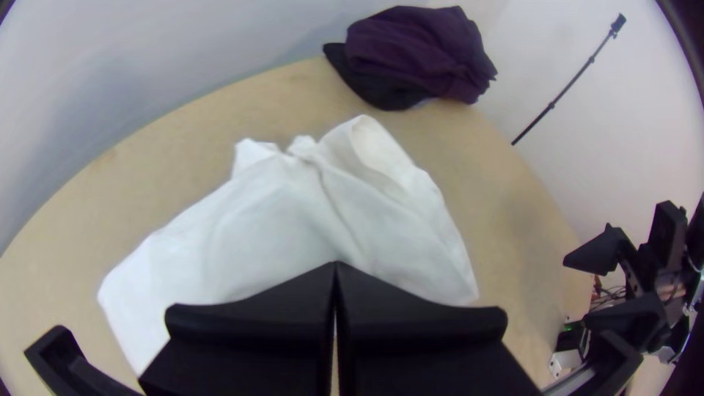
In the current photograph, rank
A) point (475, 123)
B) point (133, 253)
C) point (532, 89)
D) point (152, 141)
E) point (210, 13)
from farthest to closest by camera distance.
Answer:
1. point (532, 89)
2. point (475, 123)
3. point (210, 13)
4. point (152, 141)
5. point (133, 253)

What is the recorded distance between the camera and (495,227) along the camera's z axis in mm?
313

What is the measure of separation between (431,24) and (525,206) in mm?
356

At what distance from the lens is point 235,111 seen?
0.298 m

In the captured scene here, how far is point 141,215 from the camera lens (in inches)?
8.34

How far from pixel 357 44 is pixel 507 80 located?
1.522m

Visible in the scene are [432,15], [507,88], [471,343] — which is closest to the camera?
[471,343]

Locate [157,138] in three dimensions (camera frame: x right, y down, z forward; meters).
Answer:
(-0.223, -0.082, 0.255)

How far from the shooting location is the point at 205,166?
25.5 centimetres

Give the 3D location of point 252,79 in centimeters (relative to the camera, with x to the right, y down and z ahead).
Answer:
(-12.2, -18.5, 33.4)

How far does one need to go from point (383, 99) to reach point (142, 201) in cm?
33.9

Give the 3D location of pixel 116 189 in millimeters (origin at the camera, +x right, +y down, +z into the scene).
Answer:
(-254, -16, 214)

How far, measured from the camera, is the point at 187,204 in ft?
0.757

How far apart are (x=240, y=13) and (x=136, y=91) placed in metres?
0.226

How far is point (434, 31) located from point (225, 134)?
0.370 metres

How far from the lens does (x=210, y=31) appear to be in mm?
319

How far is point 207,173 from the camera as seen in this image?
252 mm

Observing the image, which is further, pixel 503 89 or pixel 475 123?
pixel 503 89

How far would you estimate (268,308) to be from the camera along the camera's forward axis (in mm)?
54

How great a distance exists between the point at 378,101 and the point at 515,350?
407 millimetres

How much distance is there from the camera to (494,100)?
1.379 meters

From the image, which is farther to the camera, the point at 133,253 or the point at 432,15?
the point at 432,15

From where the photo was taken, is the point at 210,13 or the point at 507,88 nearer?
the point at 210,13
